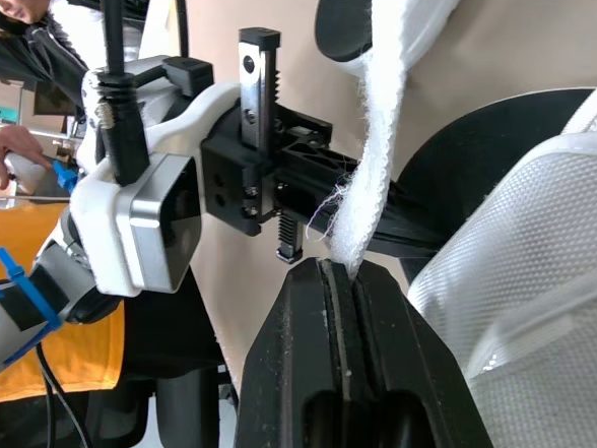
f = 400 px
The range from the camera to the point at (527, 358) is 93 mm.
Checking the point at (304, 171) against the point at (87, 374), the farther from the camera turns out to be the point at (87, 374).
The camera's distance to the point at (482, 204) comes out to 124 mm.
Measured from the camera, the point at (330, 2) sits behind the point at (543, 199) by 94 mm.
